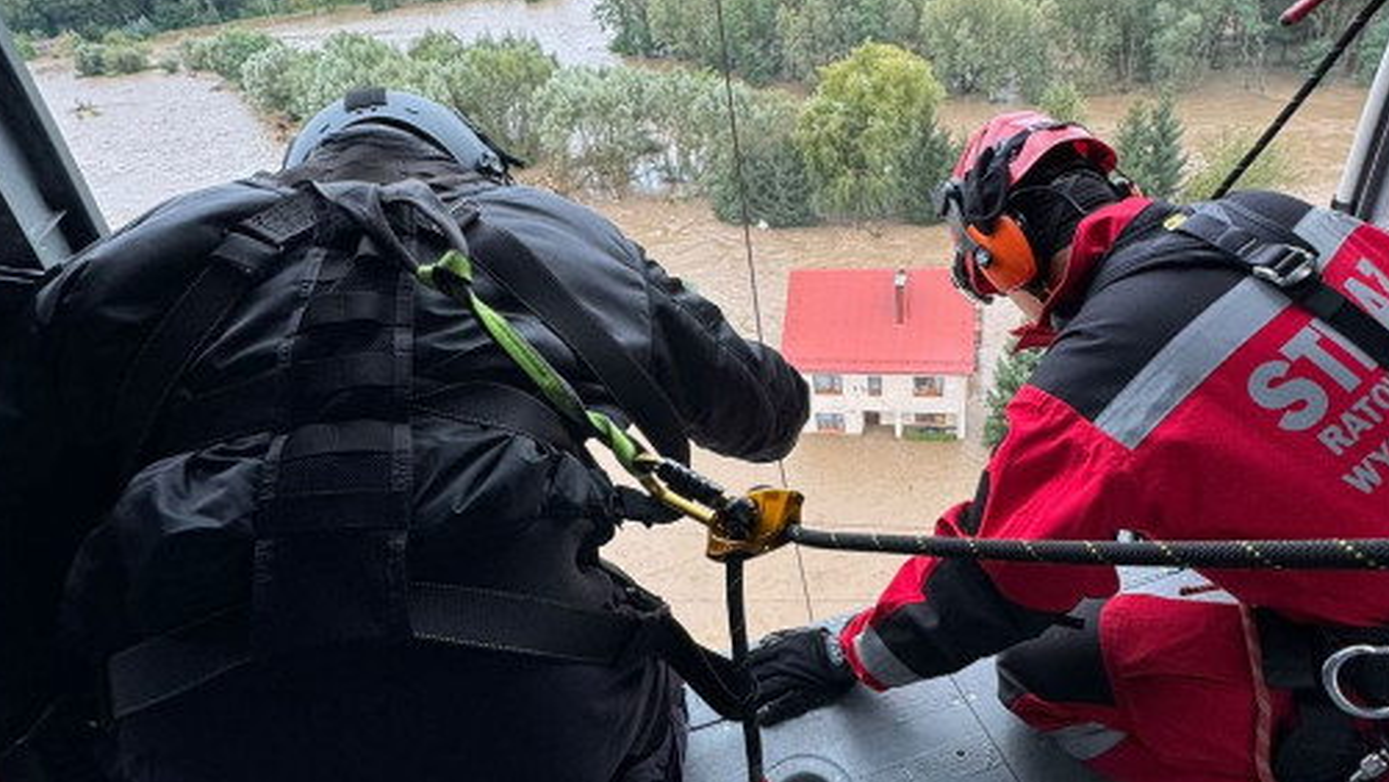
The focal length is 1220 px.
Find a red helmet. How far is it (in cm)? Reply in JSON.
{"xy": [993, 189], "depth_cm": 142.4}
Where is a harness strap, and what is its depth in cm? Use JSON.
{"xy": [458, 628], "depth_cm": 91.1}
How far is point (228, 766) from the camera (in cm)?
92.9
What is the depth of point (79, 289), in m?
0.947
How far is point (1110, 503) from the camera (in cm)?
114.2
